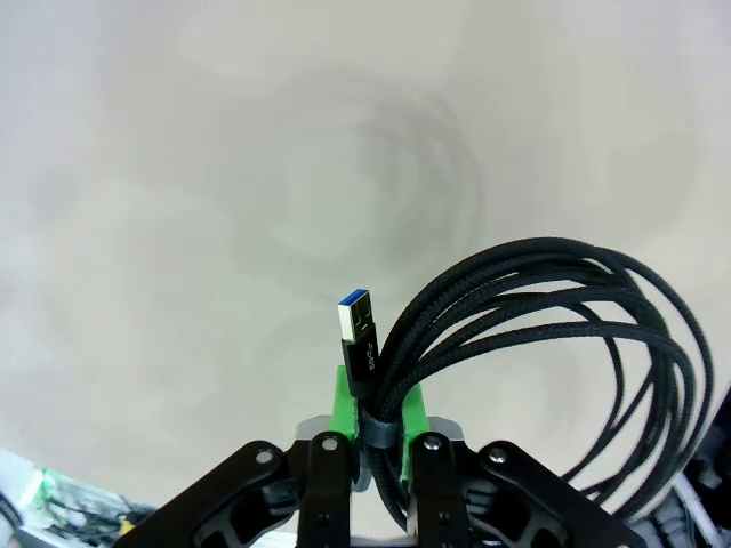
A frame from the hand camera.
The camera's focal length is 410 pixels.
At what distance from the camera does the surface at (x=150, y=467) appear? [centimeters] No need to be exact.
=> The depth of the surface at (x=150, y=467) is 33cm.
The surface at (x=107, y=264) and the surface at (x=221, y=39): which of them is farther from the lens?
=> Ranking the surface at (x=107, y=264) and the surface at (x=221, y=39) by depth, the farther comes out as the surface at (x=107, y=264).
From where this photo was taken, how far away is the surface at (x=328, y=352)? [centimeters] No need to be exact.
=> The z-distance from the camera to the surface at (x=328, y=352) is 27cm.
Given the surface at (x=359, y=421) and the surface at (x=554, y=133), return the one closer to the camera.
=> Of the surface at (x=359, y=421) and the surface at (x=554, y=133), the one in front from the camera's view is the surface at (x=359, y=421).
